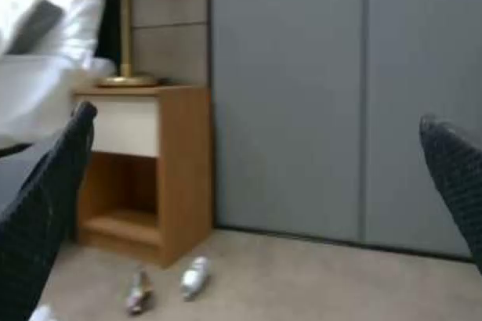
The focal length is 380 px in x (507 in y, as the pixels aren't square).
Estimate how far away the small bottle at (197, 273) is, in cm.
100.5
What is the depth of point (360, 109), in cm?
127.4
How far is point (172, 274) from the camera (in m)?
1.149
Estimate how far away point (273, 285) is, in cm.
108.2
